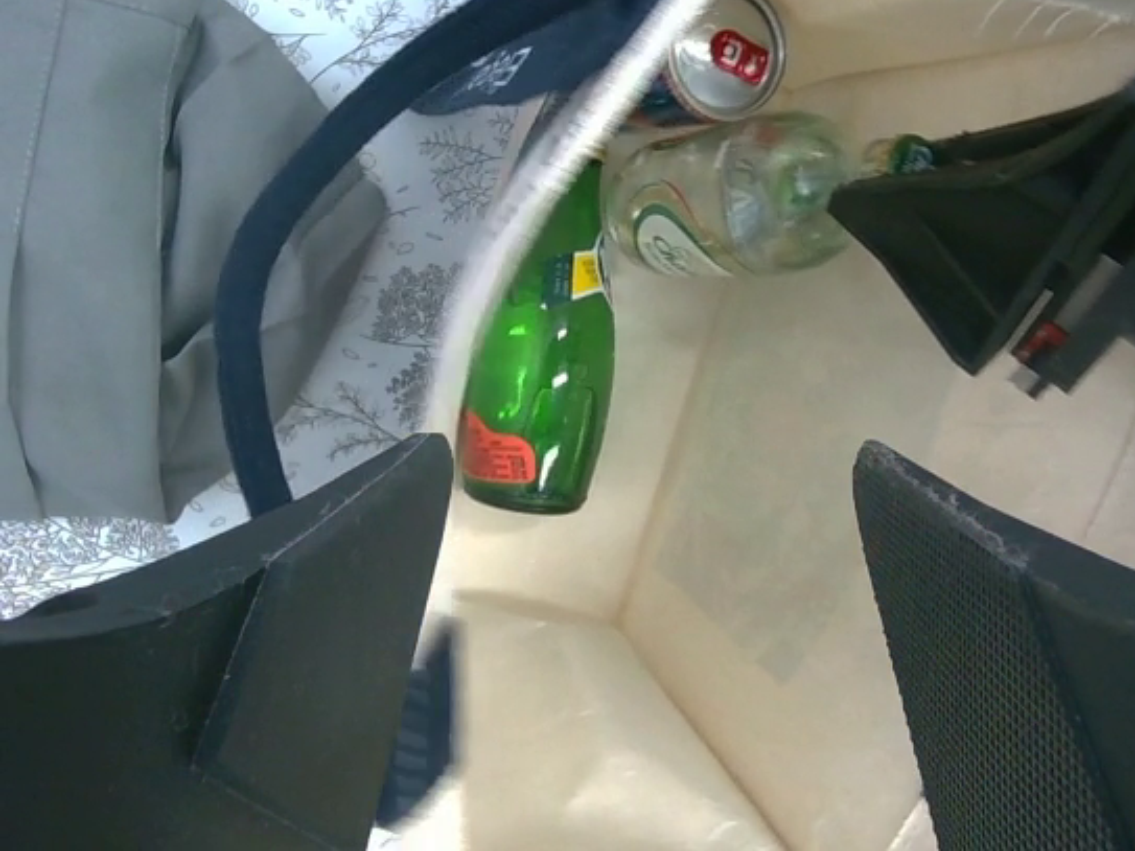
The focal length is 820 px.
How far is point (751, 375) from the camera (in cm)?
41.2
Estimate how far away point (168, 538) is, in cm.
36.4
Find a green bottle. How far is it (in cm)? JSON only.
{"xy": [540, 381], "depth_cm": 37.3}
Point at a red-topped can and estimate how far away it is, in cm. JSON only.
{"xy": [724, 53], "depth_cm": 31.1}
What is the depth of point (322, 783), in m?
0.096
